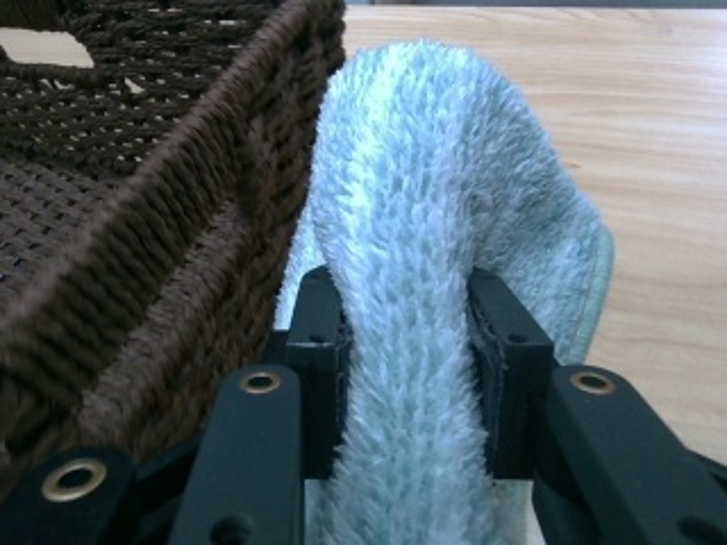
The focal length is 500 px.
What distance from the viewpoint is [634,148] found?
26.9 cm

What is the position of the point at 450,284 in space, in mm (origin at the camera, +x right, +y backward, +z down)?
(15, -84, 2)

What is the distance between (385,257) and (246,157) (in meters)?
0.09

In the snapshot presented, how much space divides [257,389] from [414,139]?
1.96 inches

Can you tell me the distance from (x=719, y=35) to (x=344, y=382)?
380 mm

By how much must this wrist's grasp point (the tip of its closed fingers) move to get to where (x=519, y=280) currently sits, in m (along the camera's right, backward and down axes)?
(0.030, -0.006, -0.005)

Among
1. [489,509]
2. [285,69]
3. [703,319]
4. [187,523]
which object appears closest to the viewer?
[187,523]

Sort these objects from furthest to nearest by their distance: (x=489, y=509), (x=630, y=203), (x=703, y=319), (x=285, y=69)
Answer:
1. (x=630, y=203)
2. (x=703, y=319)
3. (x=285, y=69)
4. (x=489, y=509)

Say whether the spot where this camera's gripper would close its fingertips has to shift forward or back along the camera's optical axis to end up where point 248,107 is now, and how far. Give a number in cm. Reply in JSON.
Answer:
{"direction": "forward", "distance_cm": 4.5}

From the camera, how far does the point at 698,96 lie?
0.29 metres

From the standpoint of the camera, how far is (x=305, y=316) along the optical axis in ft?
0.27

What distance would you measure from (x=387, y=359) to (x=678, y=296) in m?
0.18

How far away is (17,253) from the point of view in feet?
0.92

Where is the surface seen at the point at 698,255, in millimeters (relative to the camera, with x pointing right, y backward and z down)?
(150, -222, -8)

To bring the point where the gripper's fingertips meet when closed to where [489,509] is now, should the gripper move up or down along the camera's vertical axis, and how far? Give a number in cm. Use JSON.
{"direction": "down", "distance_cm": 3.1}

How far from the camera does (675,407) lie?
18.3 centimetres

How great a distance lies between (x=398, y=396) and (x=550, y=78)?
0.31 meters

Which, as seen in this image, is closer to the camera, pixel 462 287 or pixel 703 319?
pixel 462 287

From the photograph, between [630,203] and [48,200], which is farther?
[48,200]

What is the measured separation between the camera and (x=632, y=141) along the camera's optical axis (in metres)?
0.27

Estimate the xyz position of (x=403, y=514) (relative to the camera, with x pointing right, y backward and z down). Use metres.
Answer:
(0.006, -0.073, 0.036)

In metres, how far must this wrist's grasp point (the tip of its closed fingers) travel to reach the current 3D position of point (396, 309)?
0.03

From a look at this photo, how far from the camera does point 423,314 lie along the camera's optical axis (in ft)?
0.27

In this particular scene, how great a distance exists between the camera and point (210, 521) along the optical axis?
0.155 feet

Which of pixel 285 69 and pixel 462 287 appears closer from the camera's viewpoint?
pixel 462 287

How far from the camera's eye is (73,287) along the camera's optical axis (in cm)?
10.8
